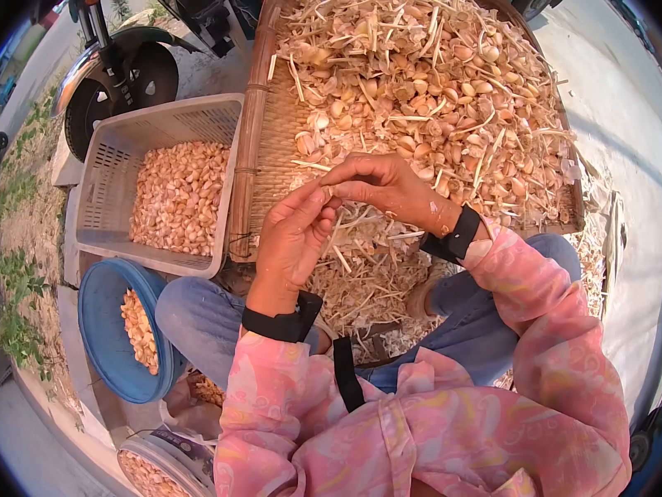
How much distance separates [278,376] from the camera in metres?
0.257

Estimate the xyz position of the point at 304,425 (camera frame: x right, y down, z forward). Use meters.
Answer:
(-0.042, 0.267, 0.315)

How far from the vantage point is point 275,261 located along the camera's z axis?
0.807ft

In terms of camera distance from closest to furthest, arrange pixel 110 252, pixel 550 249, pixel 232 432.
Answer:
pixel 232 432 → pixel 550 249 → pixel 110 252

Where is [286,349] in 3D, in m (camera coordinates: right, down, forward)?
(-0.049, 0.111, 0.262)

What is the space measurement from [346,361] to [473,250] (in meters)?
0.269

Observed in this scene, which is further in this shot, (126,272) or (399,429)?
(126,272)

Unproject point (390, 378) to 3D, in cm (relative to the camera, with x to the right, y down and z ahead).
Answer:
(9.0, 19.6, 34.1)

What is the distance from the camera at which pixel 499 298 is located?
273 millimetres

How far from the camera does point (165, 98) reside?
67.8cm

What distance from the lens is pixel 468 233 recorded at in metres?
0.237

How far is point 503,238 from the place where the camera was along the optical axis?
22.9cm

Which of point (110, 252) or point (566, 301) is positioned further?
point (110, 252)

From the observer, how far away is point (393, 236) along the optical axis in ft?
1.273

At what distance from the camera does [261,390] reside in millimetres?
245

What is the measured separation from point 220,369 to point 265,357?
0.152 meters

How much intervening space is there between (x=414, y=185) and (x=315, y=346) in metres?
0.446

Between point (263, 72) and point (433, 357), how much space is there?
51.1 cm

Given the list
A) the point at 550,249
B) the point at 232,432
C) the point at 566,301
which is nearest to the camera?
the point at 566,301

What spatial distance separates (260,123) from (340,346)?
0.404m

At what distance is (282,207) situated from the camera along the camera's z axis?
27.7 centimetres

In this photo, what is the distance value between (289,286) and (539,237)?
353 millimetres

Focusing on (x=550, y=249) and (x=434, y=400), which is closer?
(x=434, y=400)
